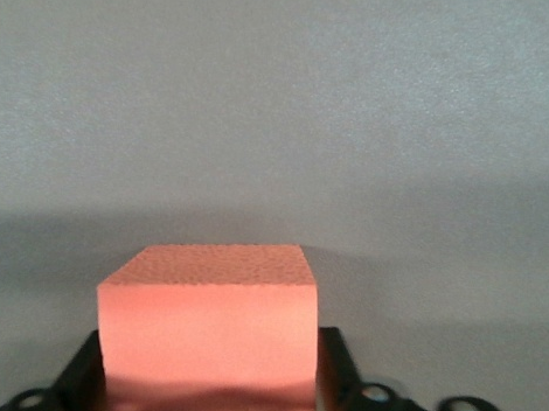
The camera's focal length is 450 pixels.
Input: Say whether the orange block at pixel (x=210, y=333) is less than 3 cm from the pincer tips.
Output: No
